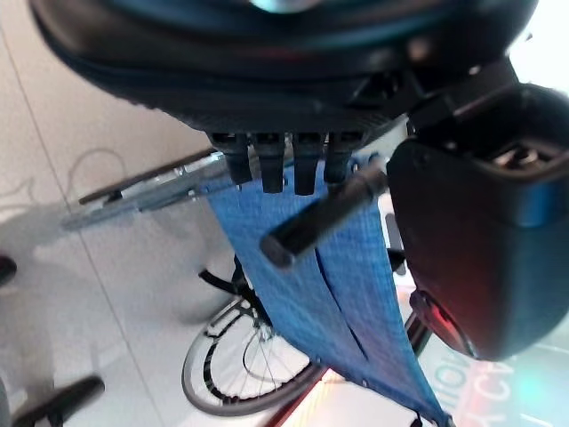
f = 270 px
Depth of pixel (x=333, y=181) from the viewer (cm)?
18.4
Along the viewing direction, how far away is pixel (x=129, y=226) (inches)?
26.8
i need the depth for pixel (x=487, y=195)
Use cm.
5.0
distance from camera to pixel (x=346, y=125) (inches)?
2.7
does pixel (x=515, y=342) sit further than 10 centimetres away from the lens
No
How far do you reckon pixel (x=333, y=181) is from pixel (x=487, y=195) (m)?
0.137
